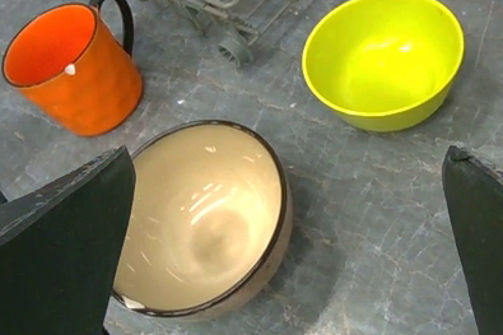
Is the lime-green bowl at [383, 50] found to the left or right of the orange mug at [98, 73] in this wrist-cam image?
=> right
Looking at the gripper camera image, is the orange mug at [98, 73] narrower than 0.12 m? Yes or no?
=> yes
